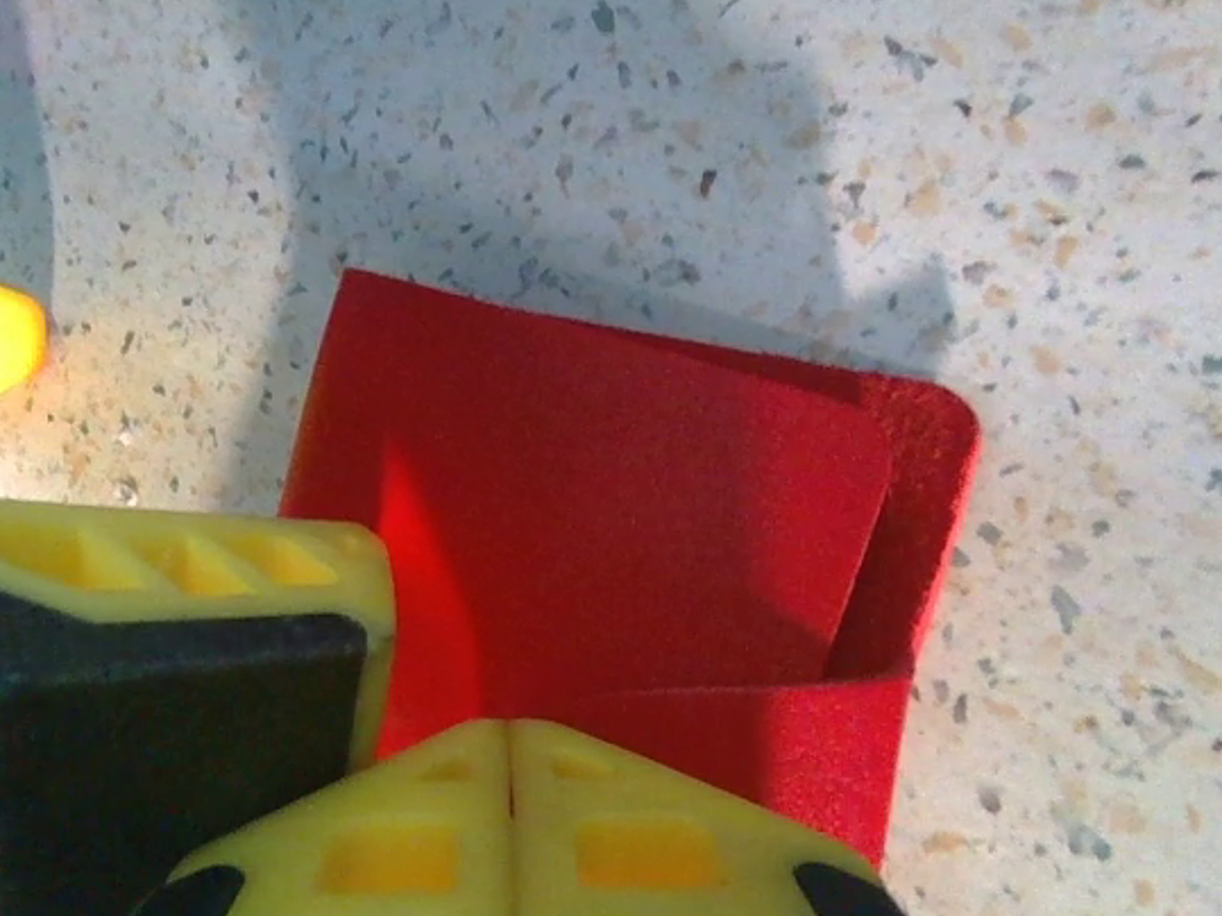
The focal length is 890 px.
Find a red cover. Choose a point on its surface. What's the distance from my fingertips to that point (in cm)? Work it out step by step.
Where the fingertips would meet: at (515, 772), depth ~ 9.3 cm
Red cover: at (667, 547), depth ~ 9.8 cm
Ahead = object depth - fingertip depth = 9.8 - 9.3 = 0.5 cm
Right of the fingertips ~ 1.7 cm
Down from the fingertips ~ -2.3 cm
Straight-line distance = sqrt(ahead**2 + right**2 + down**2) = sqrt(0.5**2 + 1.7**2 + (-2.3)**2) = 2.9 cm
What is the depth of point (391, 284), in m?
0.117
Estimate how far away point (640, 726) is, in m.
0.093
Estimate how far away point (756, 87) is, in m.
0.110
